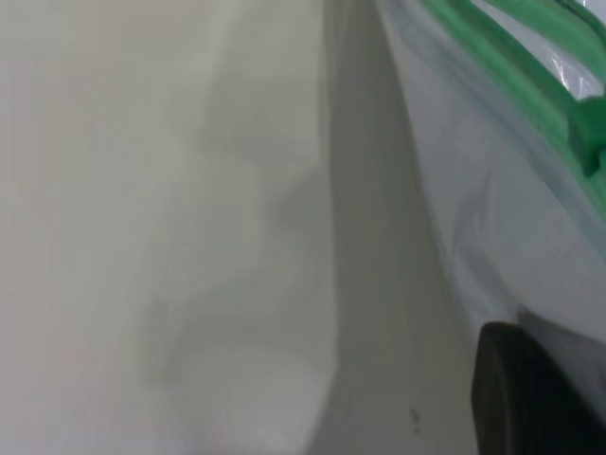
The range from the camera to the spot at pixel column 79, row 128 is 241 millimeters.
The distance from the camera to the spot at pixel column 144, row 167 exceeds that to the spot at pixel column 36, row 395 by 39 millimeters.
From where the picture was taken, the spot at pixel column 272, row 314 is about 216 millimeters away.
Along the optical axis, the spot at pixel column 165, row 86 lies beyond the spot at pixel column 10, row 373 by 53 millimeters.
Judging by eye, the spot at pixel column 76, row 321 is 211 millimeters from the camera.
From the spot at pixel column 10, row 373 to the spot at pixel column 272, row 314 it is 92 millimeters.
The 3D distance between the spot at pixel column 165, row 86 and the spot at pixel column 144, row 167 comes to 40 millimeters.
